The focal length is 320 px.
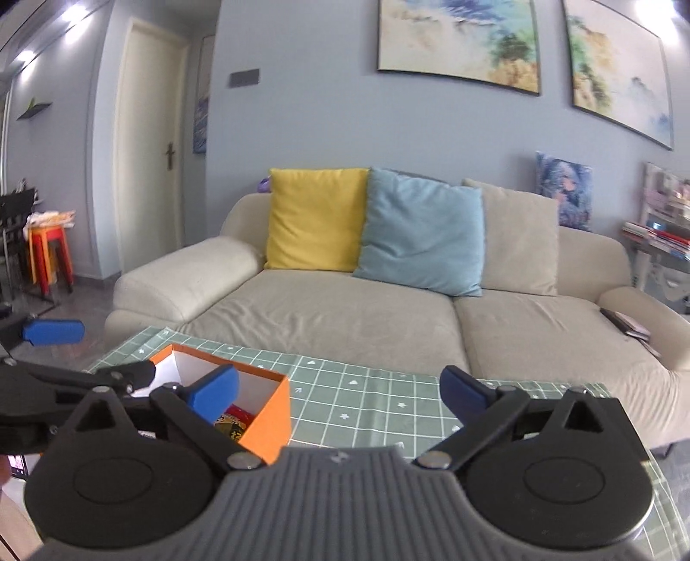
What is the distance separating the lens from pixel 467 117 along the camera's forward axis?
3.971 feet

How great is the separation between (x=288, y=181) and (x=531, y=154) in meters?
1.101

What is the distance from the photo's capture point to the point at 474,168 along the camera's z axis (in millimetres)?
1281

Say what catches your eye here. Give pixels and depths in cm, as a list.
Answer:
- box (268, 414): 35.3 cm

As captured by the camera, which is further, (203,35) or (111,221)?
(203,35)

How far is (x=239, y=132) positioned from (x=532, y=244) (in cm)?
142.2

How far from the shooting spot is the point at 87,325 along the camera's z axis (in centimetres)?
150.4

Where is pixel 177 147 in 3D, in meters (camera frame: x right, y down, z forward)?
(-1.486, -1.311, 2.465)

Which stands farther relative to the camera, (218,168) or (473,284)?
(218,168)

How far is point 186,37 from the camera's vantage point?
6.788 feet

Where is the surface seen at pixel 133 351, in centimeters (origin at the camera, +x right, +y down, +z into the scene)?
(-46.4, 13.4, 60.9)

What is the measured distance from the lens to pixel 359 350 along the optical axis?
70.4 centimetres

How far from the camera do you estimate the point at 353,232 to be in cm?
115.0

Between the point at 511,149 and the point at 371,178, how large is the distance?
716 mm

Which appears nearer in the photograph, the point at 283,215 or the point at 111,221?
the point at 283,215

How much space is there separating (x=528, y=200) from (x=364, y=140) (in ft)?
2.461

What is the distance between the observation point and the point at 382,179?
3.594 feet

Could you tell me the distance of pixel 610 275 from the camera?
1090 millimetres
